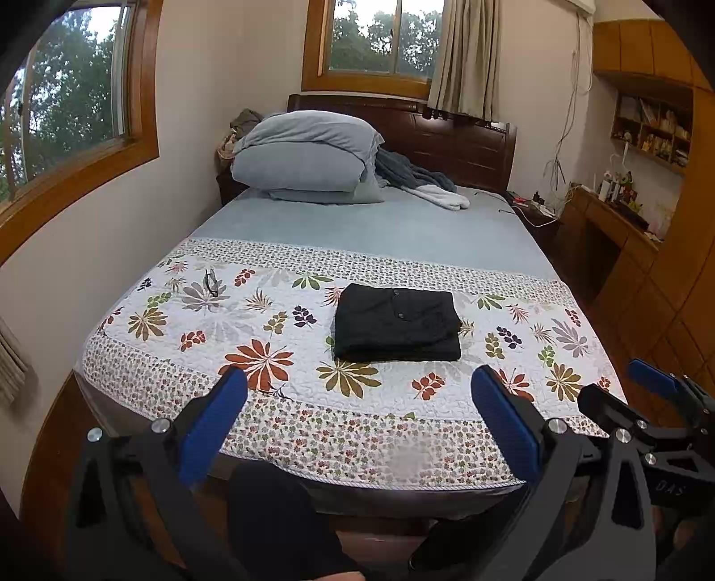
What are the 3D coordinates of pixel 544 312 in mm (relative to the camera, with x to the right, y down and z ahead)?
(690, 70, 849)

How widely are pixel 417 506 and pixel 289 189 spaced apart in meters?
1.476

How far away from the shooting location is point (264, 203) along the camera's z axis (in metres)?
1.396

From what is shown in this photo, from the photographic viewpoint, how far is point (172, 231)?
4.982 feet

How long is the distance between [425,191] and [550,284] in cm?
92.7

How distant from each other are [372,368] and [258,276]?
0.511 metres

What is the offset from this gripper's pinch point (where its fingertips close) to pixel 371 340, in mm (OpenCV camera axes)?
(30, 85, 553)

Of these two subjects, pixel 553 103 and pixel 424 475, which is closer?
pixel 424 475

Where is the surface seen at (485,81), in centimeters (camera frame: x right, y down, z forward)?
(93.7, -157.3, 142.2)

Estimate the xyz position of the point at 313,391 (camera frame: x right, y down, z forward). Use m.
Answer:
(-0.104, 0.225, 0.594)

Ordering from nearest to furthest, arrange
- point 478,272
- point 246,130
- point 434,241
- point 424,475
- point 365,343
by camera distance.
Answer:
point 424,475, point 365,343, point 478,272, point 434,241, point 246,130

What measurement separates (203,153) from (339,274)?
1.608 meters

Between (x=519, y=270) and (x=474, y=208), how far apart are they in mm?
663

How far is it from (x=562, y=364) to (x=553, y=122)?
2.210 metres

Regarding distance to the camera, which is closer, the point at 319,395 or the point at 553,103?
the point at 319,395

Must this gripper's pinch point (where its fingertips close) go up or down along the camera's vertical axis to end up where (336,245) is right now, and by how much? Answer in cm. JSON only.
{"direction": "up", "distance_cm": 23.2}

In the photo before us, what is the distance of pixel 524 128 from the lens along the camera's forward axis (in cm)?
168.0

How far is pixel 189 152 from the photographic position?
4.798 feet

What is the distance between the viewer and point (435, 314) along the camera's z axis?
29.69 inches

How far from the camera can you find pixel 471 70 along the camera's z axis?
135.7 centimetres

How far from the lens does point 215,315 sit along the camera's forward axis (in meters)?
0.737

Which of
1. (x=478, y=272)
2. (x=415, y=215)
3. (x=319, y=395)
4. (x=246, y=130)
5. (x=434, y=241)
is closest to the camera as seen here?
(x=319, y=395)

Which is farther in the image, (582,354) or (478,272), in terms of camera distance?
(478,272)

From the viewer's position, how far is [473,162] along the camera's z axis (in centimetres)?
185.5

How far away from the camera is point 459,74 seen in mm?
1415

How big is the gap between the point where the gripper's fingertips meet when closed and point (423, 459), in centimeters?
49.6

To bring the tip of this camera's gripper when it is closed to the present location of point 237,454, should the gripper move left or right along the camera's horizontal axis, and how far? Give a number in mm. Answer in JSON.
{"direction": "left", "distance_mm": 253}
